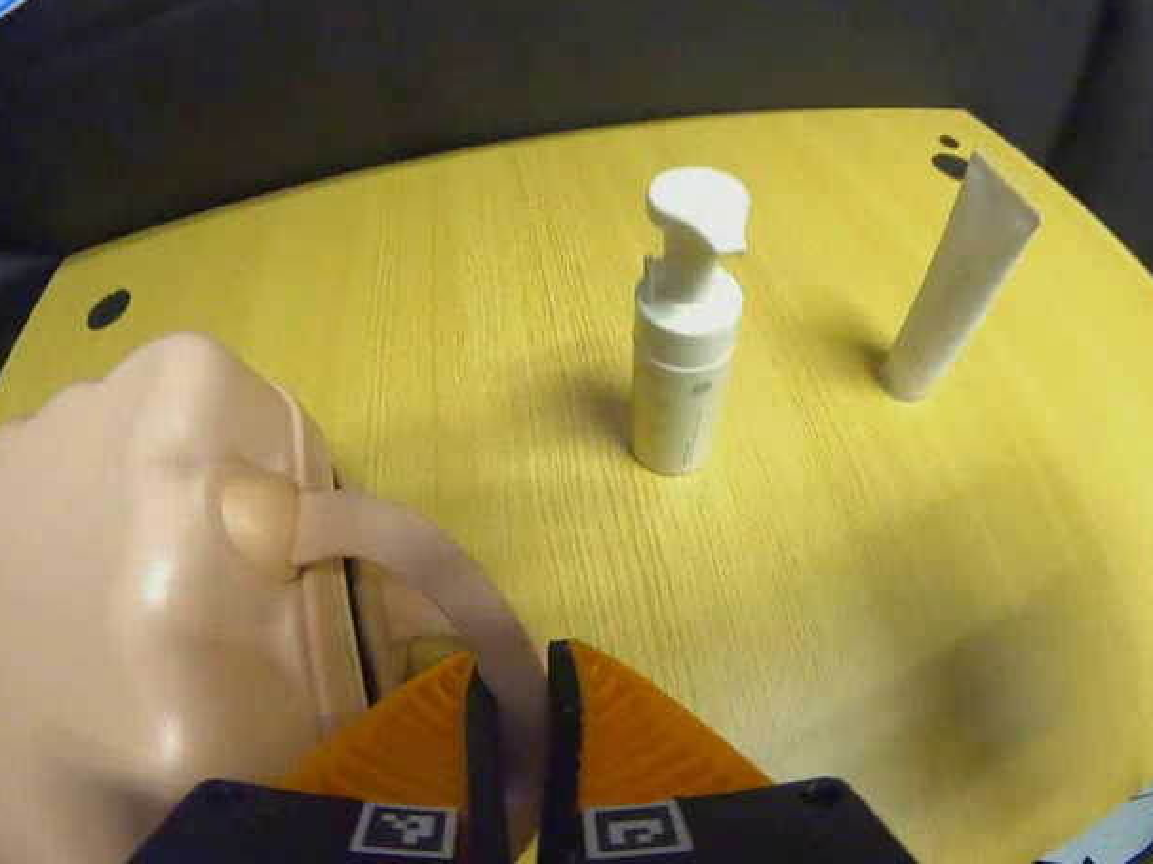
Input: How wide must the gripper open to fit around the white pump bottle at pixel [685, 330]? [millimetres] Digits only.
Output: 40
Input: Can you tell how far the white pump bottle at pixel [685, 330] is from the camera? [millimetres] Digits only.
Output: 235
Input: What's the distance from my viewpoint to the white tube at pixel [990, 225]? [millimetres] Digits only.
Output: 222
